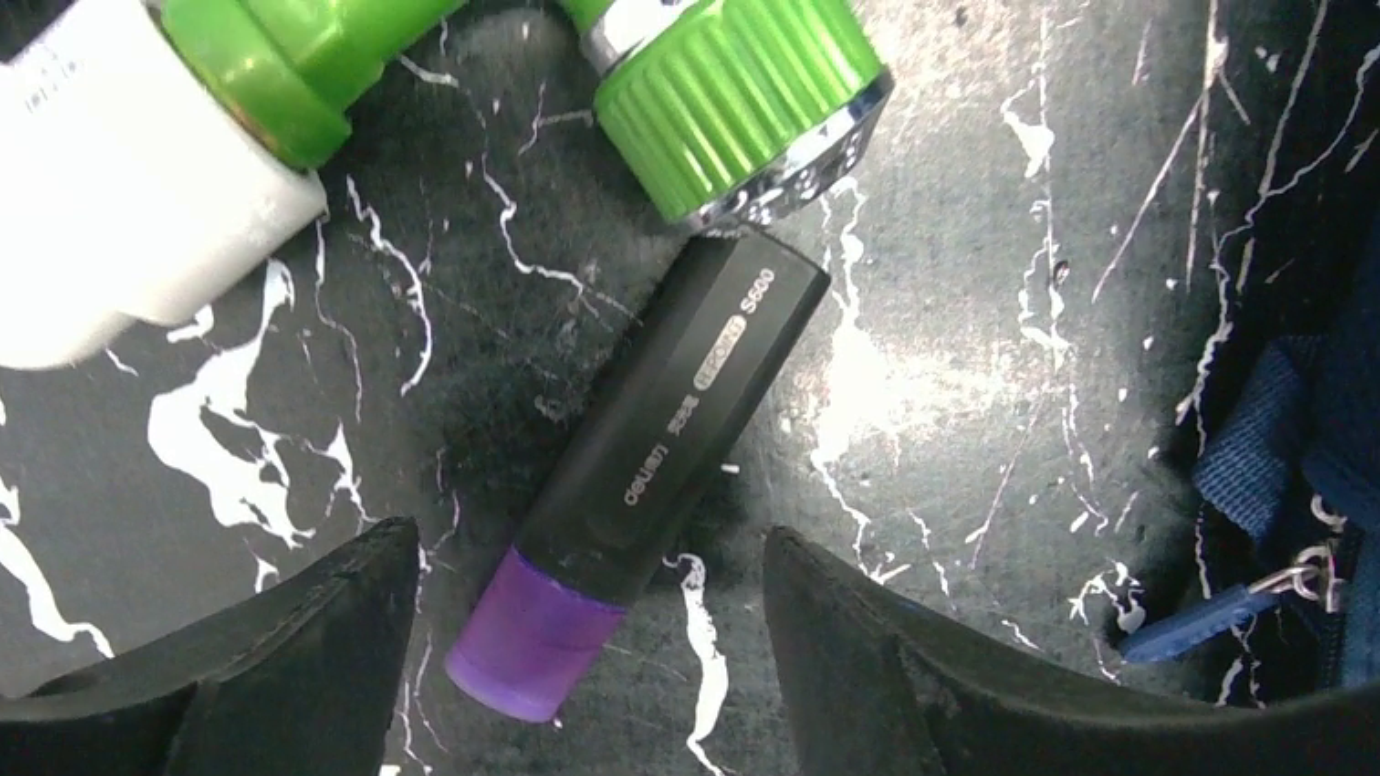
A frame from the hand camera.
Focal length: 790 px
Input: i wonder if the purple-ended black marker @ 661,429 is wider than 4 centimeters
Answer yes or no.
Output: No
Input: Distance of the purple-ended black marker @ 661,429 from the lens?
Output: 14.1 centimeters
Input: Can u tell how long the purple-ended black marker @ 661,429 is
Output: 10.4 centimeters
